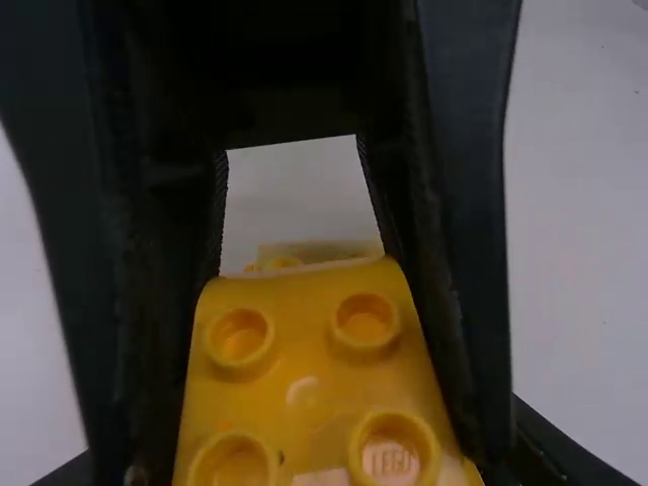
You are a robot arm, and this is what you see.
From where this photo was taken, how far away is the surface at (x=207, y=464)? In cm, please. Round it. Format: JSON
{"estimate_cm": 4}
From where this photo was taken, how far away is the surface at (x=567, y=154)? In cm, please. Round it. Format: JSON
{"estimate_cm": 18}
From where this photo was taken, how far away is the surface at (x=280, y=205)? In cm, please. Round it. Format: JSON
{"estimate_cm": 17}
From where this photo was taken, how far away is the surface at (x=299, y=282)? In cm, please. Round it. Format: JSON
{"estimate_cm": 6}
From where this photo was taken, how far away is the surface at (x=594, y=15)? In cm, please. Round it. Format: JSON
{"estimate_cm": 31}
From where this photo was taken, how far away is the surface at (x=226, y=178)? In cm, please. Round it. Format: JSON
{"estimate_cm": 10}
